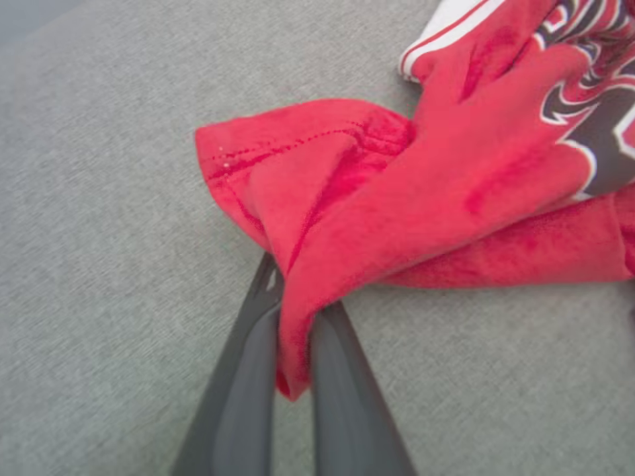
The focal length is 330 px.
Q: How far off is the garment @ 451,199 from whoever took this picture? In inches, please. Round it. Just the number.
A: 4
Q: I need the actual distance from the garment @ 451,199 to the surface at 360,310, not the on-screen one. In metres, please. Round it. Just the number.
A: 0.06
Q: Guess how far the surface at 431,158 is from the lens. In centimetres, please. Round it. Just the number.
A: 11
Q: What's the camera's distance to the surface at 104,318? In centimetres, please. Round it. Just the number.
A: 12
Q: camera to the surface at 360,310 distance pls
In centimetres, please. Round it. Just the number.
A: 13
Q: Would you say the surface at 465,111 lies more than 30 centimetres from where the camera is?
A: no
